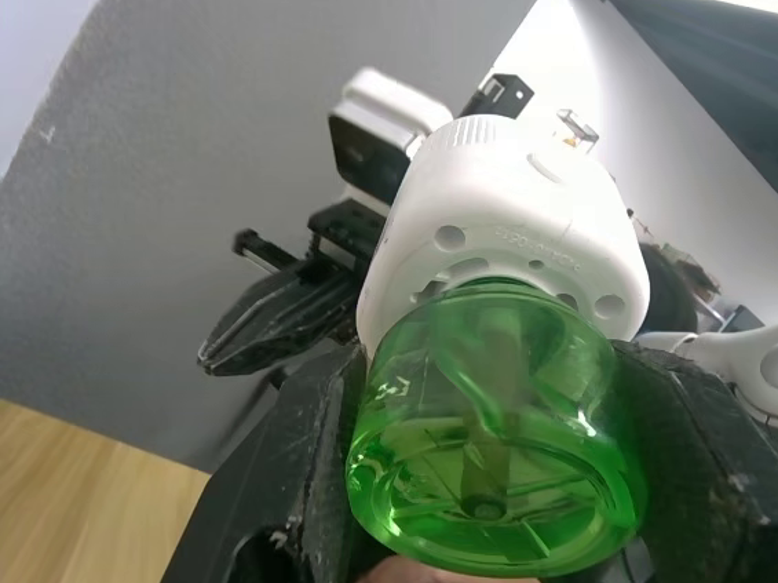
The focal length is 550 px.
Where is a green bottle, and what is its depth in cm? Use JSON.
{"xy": [482, 447], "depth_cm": 7.4}
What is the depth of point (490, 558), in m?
0.087
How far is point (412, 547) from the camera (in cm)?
8.7
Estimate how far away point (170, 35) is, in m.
0.583
